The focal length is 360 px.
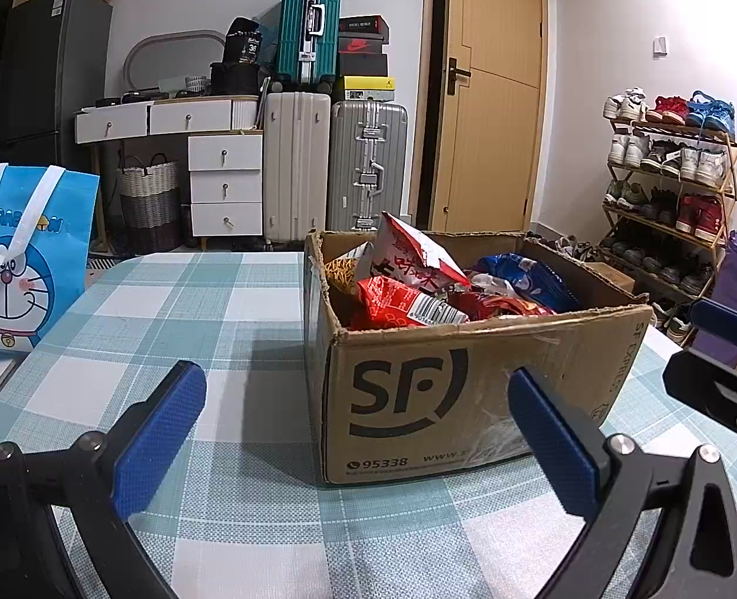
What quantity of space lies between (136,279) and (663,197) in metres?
2.115

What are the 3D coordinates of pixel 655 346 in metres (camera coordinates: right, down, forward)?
(0.337, 0.066, 0.325)

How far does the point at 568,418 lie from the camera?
0.073m

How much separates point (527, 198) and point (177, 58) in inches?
100.36

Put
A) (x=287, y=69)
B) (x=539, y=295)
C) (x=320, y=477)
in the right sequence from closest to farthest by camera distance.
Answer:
(x=320, y=477) → (x=539, y=295) → (x=287, y=69)

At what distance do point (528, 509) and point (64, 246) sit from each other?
0.540 metres

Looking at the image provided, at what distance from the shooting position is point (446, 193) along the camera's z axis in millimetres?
2144

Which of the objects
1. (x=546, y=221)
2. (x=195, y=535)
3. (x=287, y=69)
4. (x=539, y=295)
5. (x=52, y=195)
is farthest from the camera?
(x=546, y=221)

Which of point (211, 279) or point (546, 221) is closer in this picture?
point (211, 279)

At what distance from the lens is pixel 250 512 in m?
0.164

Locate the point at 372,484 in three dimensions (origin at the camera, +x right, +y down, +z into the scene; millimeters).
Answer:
(3, 110, 195)

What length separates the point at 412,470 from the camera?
0.196 metres

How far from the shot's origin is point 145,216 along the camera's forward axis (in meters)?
1.497

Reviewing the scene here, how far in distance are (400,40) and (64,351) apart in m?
2.321

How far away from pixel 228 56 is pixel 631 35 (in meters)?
2.372

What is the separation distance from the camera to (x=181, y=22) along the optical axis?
4.612 feet

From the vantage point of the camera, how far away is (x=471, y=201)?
2254mm

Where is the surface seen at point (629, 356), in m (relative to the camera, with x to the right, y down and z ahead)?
(0.168, 0.042, 0.189)

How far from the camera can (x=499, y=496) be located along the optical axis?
0.617 feet

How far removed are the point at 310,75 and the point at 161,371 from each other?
63.01 inches

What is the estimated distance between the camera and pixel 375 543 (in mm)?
160

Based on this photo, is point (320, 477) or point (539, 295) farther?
point (539, 295)

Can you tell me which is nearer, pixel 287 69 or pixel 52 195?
pixel 52 195
